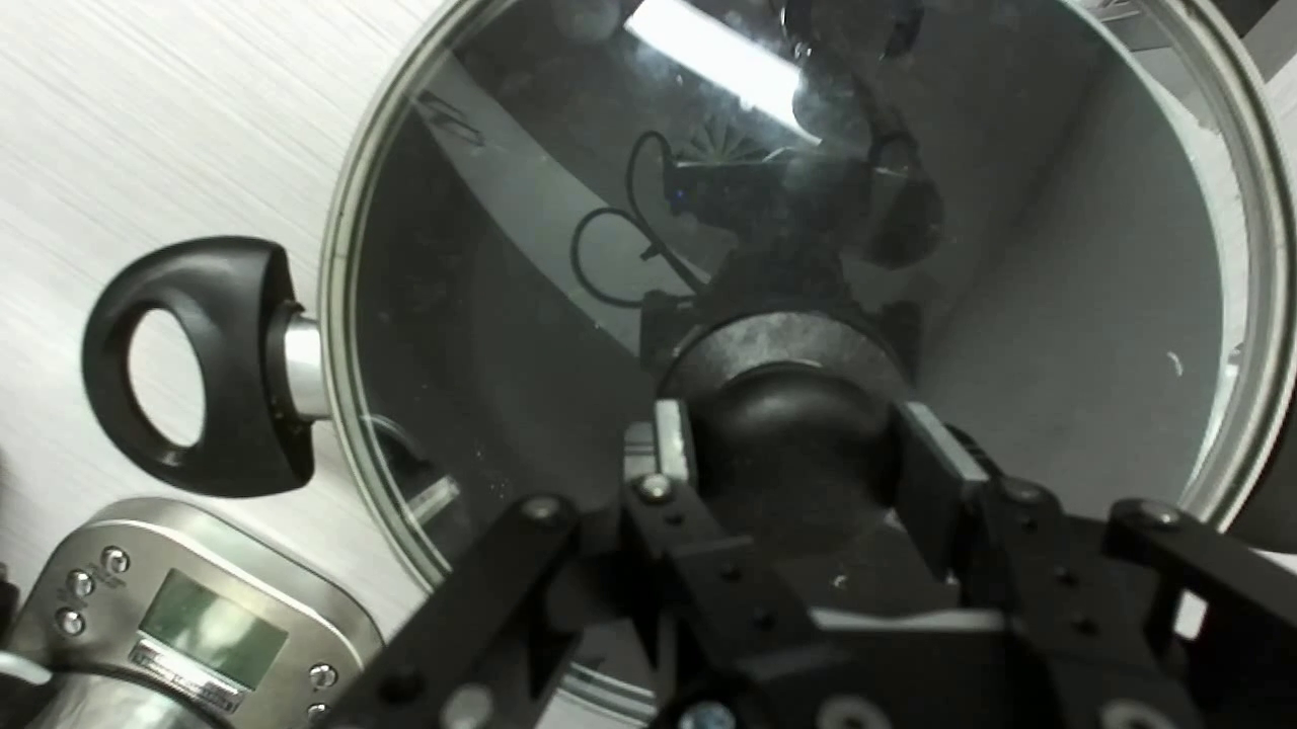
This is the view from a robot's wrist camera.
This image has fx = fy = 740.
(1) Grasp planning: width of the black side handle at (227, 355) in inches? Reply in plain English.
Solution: 2.7 inches or so.
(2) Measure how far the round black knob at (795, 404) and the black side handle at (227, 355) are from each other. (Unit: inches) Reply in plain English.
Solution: Approximately 6.4 inches.
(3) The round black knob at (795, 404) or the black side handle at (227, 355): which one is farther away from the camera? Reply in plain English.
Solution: That would be the black side handle.
